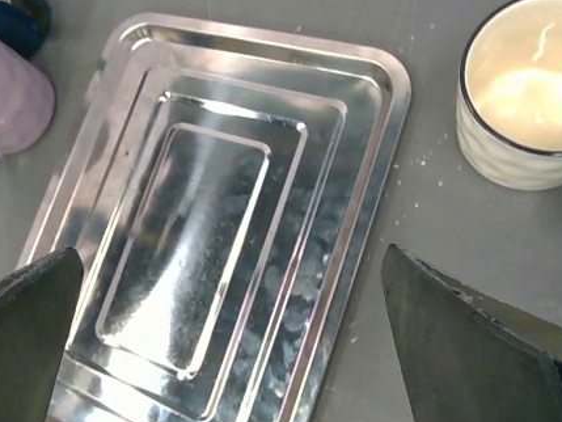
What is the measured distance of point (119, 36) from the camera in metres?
0.427

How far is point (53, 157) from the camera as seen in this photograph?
1.413 feet

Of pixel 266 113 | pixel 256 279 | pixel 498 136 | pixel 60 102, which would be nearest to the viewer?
pixel 498 136

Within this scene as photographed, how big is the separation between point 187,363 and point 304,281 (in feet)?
0.334

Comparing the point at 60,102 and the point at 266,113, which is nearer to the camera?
the point at 266,113

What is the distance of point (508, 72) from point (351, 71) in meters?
0.103

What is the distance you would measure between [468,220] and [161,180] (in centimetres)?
22.3

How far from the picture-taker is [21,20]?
0.422 metres

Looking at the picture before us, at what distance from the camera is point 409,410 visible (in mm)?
321

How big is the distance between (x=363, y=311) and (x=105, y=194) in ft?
0.726

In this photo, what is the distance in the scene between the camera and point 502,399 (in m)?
0.088

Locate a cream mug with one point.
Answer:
(558,88)

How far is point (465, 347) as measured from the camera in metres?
0.101

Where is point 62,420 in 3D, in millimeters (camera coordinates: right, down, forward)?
(-164, 157, 377)

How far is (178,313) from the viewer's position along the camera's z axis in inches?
14.63

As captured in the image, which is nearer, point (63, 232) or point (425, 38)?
point (425, 38)

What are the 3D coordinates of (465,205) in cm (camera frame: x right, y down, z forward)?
(11.7, -0.4, 33.6)

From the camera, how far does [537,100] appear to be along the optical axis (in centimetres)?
33.0
